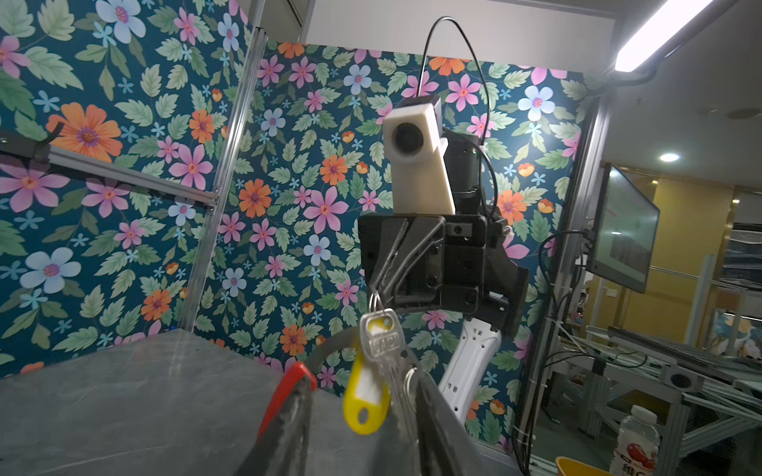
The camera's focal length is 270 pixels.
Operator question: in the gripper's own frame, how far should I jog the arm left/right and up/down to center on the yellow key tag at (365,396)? 0.1 centimeters to the right, then 3.1 centimeters down.
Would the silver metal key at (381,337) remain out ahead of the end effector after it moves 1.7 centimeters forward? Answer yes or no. Yes
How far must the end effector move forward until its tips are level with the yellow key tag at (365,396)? Approximately 2.1 centimeters.
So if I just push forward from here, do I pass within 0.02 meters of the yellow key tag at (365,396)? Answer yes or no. No
